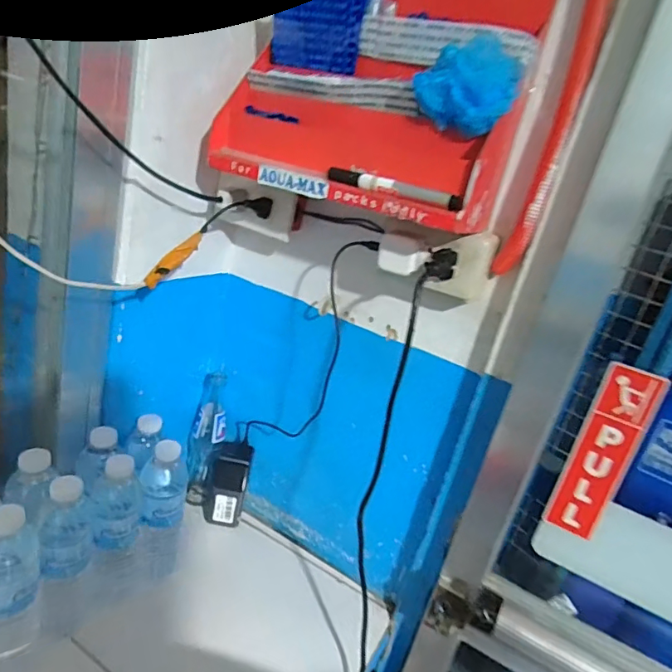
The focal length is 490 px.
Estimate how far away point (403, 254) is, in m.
0.541
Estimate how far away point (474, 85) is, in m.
0.448
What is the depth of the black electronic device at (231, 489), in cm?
80.1
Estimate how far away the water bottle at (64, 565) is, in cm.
57.0
